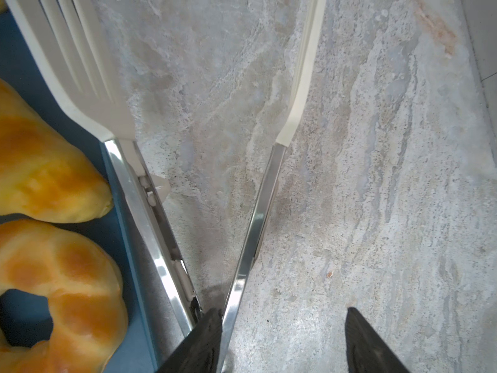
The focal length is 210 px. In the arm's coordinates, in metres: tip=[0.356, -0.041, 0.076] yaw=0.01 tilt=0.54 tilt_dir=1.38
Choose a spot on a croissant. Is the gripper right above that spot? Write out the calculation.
Croissant: at (47, 184)
Spot straight below the gripper: (265, 278)
Gap right in the image ≈ -0.118 m
Gap up in the image ≈ 0.061 m
Image right, in the arm's axes = (cos(yaw), sin(yaw)) = (cos(0.01), sin(0.01)) = (1.000, 0.010)
Image up, in the arm's axes = (-sin(yaw), cos(yaw)) = (-0.010, 1.000)
Move = gap right * image right + gap up * image up = -0.118 * (1.000, 0.010) + 0.061 * (-0.010, 1.000) = (-0.119, 0.060) m
New position = tip + move = (0.356, -0.041) + (-0.119, 0.060) = (0.237, 0.019) m
Length of the move = sqrt((-0.119)^2 + 0.060^2) = 0.133 m
Lined up (within 0.02 m)? 0.133 >= 0.02, so no
